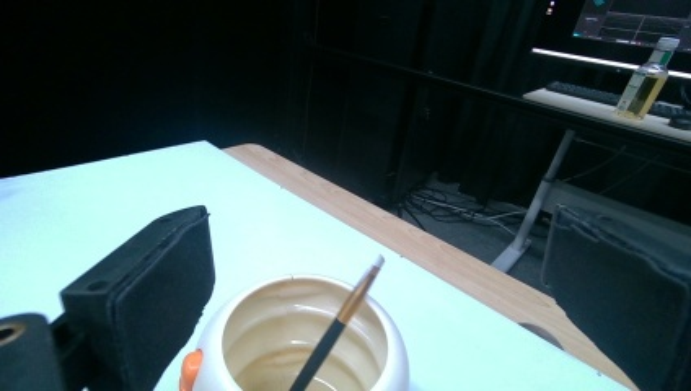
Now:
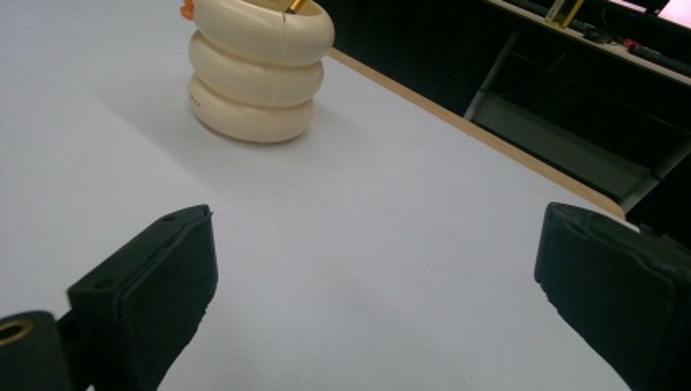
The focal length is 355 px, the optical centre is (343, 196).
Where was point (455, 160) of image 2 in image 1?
out of view
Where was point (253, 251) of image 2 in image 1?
out of view
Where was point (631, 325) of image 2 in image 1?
on the gripper
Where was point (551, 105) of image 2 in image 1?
[633, 187]
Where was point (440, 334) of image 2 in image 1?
out of view
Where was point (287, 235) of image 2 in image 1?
out of view
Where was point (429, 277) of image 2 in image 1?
out of view
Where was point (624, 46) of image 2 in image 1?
out of view
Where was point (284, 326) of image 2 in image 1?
out of view
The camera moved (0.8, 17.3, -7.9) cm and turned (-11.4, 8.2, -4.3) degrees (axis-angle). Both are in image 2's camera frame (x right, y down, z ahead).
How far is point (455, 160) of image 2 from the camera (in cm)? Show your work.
Match in image 1: out of view, so can't triangulate
Estimated depth ≈ 37.0 cm
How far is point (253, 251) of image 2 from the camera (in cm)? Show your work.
Match in image 1: out of view, so can't triangulate
Estimated depth ≈ 20.3 cm
